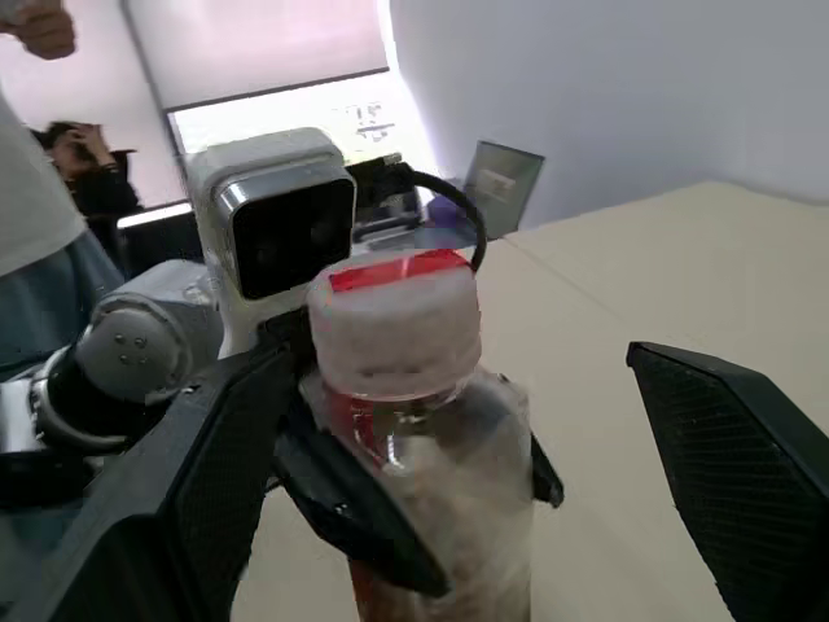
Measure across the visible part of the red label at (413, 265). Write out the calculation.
Real span ≈ 3.1 cm
Edge pixels: (332, 284), (461, 255)
Apparent span = √((461 − 332)² + (284 − 255)²) = 132 px
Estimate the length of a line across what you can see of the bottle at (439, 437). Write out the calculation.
Real span ≈ 4.7 cm
Edge pixels: (343, 441), (531, 434)
Apparent span = √((531 − 343)² + (441 − 434)²) = 188 px
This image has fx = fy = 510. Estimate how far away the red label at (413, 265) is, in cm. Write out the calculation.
Distance from the camera = focal length × real span / apparent span = 510 × 3.1 / 132 = 12.0 cm
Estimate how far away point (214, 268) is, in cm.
16.3
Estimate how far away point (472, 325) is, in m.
0.113
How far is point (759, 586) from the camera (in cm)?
6.6
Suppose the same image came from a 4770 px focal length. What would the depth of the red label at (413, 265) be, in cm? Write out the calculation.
Distance from the camera = focal length × real span / apparent span = 4770 × 3.1 / 132 = 112.0 cm
